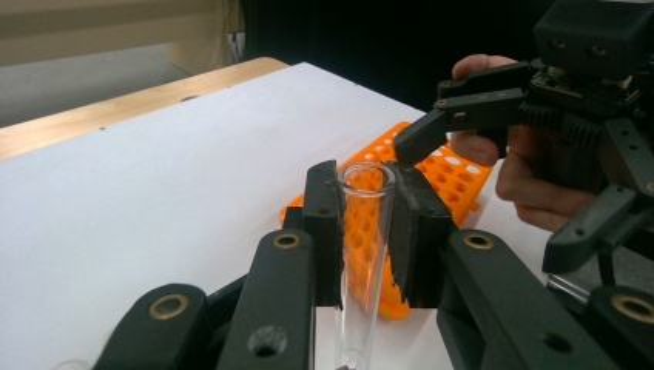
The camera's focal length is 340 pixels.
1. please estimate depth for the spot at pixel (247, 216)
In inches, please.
Its depth is about 13.0 in.
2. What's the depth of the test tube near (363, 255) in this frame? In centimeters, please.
Its depth is about 9.1 cm.
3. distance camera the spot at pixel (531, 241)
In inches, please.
About 14.2 in.
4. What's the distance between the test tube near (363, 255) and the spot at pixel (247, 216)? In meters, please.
Around 0.256 m, point to point.
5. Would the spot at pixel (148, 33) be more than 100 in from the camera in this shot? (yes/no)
no
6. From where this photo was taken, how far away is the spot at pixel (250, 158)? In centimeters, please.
Approximately 40.5 cm.
